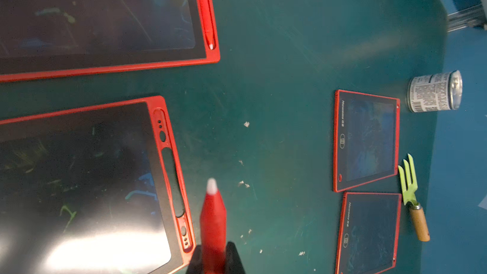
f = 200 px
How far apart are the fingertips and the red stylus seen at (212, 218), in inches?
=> 1.0 inches.
